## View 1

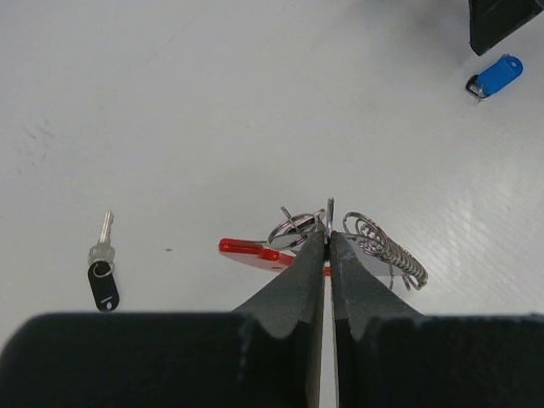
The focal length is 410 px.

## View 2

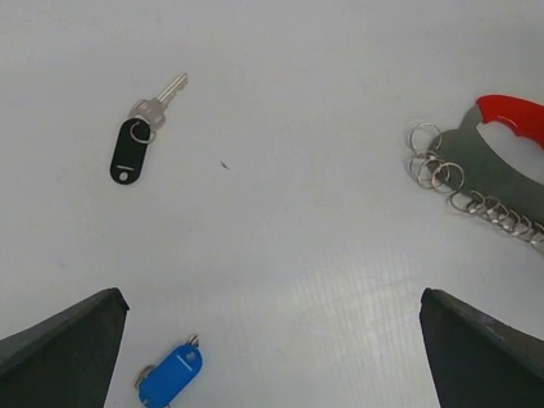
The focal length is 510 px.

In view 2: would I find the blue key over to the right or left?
left
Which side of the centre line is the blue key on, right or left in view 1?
right
